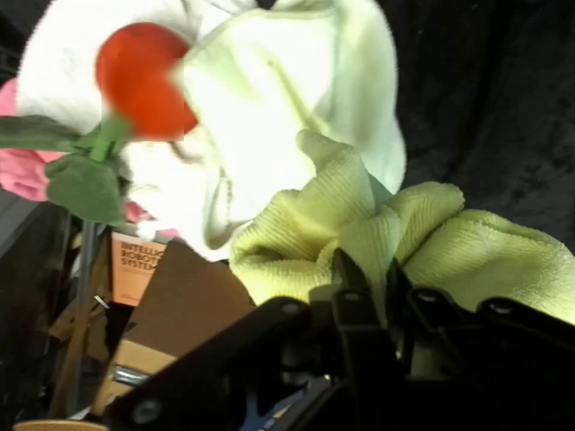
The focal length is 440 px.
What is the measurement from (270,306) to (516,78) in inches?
12.59

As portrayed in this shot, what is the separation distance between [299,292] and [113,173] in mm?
235

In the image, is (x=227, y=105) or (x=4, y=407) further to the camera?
(x=4, y=407)

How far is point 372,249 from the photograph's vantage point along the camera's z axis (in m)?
0.154

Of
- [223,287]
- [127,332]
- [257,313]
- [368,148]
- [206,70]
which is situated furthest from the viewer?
[223,287]

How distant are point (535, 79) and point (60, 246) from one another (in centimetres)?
165.2

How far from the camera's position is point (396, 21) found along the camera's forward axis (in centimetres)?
33.1

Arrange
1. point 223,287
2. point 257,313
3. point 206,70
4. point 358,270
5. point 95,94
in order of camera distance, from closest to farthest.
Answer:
point 257,313 → point 358,270 → point 206,70 → point 95,94 → point 223,287

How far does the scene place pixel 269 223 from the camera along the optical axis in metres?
0.176

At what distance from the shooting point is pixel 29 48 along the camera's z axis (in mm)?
333

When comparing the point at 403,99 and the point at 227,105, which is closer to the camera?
the point at 227,105

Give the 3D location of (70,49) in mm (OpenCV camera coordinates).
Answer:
(-164, -125, 332)

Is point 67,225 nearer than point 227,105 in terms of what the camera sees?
No

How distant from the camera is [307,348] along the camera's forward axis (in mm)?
120

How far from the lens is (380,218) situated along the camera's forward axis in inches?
6.33

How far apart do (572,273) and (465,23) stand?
23.8 centimetres

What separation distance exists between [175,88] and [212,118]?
0.103ft

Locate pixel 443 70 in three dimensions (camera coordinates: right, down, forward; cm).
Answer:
(12.3, -11.5, 34.8)

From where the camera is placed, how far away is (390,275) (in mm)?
149

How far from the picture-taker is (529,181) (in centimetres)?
40.1

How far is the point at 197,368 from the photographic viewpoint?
3.75 inches

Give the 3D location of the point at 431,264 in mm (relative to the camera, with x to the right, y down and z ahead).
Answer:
(54, 19, 166)

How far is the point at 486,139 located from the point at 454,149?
2.6cm
